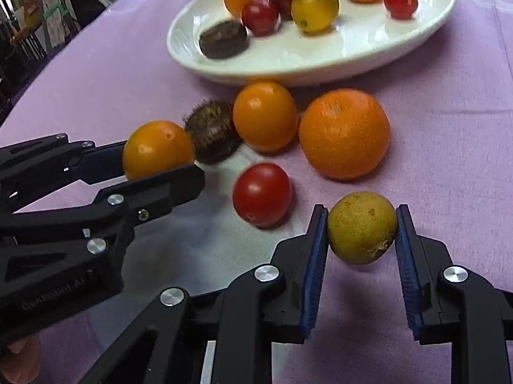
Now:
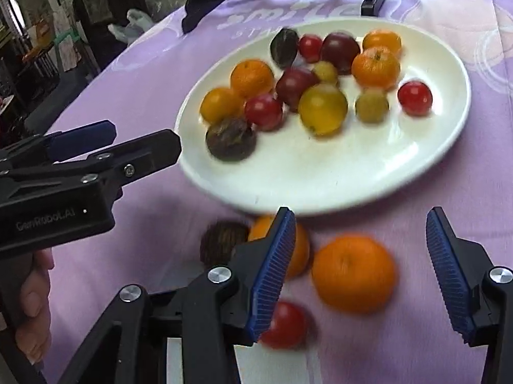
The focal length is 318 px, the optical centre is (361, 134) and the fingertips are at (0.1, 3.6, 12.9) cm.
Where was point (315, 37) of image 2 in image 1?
out of view
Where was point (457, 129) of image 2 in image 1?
[442, 18]
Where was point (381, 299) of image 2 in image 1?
[374, 157]
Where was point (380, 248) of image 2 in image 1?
[372, 100]
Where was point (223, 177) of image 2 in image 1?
[215, 67]
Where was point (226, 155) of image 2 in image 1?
[220, 51]
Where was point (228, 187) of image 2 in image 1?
[219, 73]
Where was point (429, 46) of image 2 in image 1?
out of view
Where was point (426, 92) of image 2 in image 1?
out of view
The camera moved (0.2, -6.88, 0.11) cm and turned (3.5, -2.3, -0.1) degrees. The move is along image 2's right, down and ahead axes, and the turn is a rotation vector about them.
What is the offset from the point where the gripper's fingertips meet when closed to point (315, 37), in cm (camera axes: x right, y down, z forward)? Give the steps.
In image 1: out of view, so can't triangulate
Depth: about 32.7 cm
Right of the camera: about -5.0 cm
Down from the camera: about -10.4 cm
From the fingertips = (right, down, depth) - fingertips = (-5.0, -10.4, 32.7) - (0.1, 3.6, 12.9) = (-5.1, -14.0, 19.8) cm
Between the fingers? no
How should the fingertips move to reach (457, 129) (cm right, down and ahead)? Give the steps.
In image 1: (442, 18)
Lens distortion: too large to triangulate
Depth: about 20.4 cm
Right of the camera = (x - centre x) * depth / focal length = (457 - 361) * 20.4 / 318 = 6.2 cm
Down from the camera = (y - centre y) * depth / focal length = (129 - 134) * 20.4 / 318 = -0.3 cm
From the fingertips = (right, down, depth) - fingertips = (6.2, -0.3, 20.4) - (0.1, 3.6, 12.9) = (6.1, -3.9, 7.5) cm
Between the fingers? no
